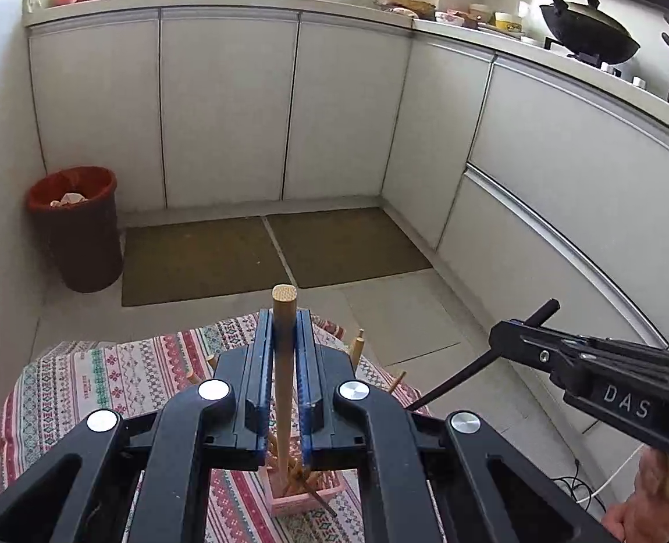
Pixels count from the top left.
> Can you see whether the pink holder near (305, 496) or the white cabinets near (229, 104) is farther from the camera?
The white cabinets.
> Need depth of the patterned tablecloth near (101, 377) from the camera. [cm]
Around 42.8 cm.
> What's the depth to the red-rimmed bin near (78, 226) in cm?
Around 71.7 cm.
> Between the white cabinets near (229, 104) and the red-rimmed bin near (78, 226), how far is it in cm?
Around 56.1 cm.
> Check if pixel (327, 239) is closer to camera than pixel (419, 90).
No.
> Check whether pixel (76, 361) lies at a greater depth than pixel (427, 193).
No.
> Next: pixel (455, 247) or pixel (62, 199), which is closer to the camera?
Pixel (62, 199).
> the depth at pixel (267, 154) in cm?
Around 111.1 cm.
